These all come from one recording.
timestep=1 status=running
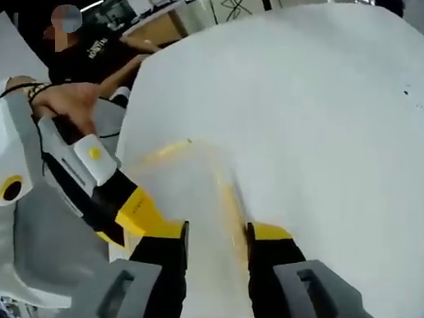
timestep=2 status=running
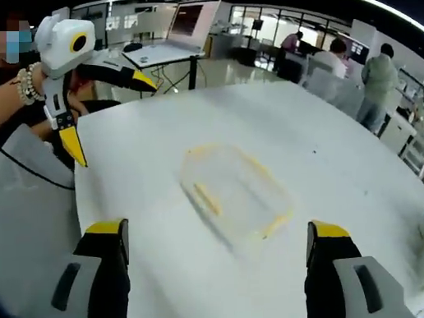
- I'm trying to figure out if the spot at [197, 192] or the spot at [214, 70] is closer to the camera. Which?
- The spot at [197, 192].
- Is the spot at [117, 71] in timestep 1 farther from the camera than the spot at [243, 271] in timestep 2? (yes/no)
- Yes.
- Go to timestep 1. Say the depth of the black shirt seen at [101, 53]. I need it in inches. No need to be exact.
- ~25 inches.
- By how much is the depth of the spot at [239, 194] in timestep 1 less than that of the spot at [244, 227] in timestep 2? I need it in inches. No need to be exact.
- 3 inches.
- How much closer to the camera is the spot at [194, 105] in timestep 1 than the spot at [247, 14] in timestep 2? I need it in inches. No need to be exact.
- 124 inches.
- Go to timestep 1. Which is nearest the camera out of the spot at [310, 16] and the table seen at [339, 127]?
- The table seen at [339, 127].
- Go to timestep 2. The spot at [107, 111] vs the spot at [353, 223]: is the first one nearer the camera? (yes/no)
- No.
